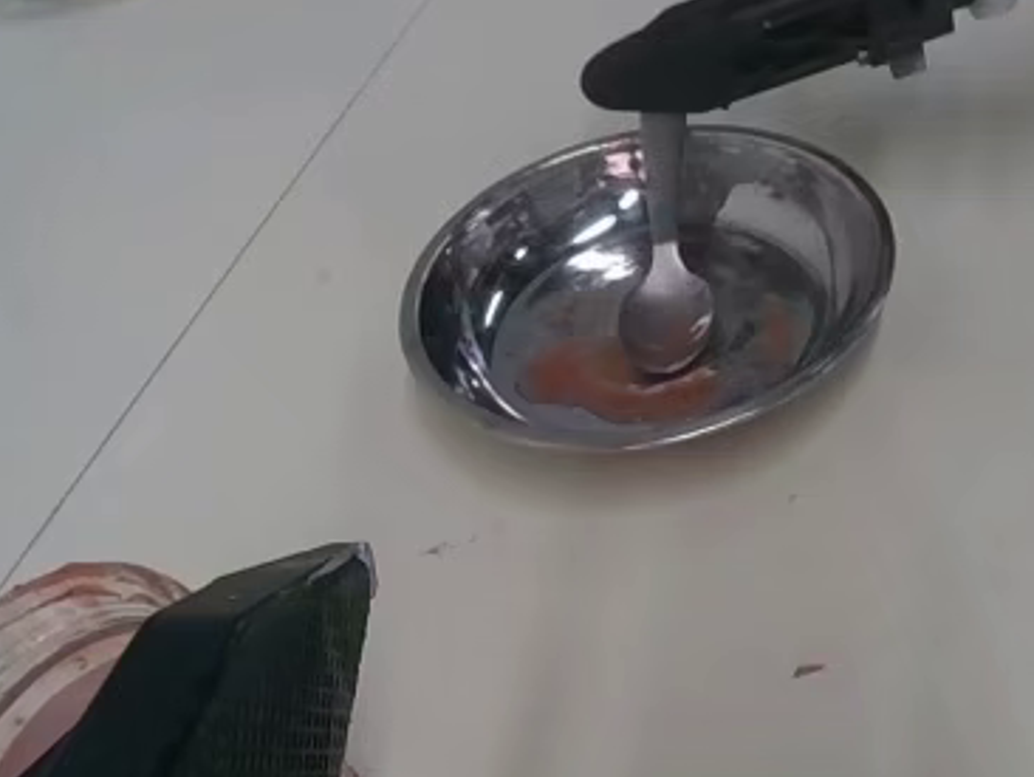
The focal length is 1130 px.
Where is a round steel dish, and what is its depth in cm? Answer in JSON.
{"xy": [509, 309], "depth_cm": 34.2}
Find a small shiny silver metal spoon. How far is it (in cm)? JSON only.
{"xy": [668, 315], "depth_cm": 32.7}
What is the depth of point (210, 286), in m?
0.399
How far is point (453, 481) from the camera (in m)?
0.310
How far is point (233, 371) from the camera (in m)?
0.363
